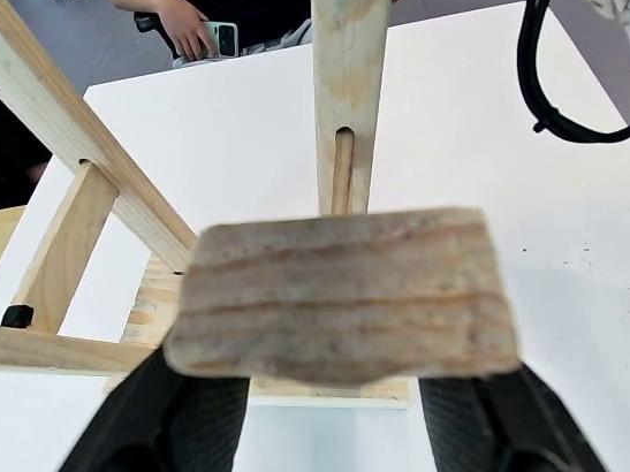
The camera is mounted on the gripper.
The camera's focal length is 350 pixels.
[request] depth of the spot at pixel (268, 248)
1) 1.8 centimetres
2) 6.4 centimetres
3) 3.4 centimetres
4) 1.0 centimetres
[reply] 2)
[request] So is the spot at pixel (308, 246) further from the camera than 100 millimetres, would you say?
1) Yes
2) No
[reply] 2)
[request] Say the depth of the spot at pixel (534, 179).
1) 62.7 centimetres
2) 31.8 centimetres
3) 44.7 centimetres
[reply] 2)
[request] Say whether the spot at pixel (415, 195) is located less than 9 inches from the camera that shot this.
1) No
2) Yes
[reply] 1)
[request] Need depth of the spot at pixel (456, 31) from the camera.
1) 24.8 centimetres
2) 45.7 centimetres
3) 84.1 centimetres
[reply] 2)
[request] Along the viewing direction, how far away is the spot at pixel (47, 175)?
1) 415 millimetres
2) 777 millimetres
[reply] 1)
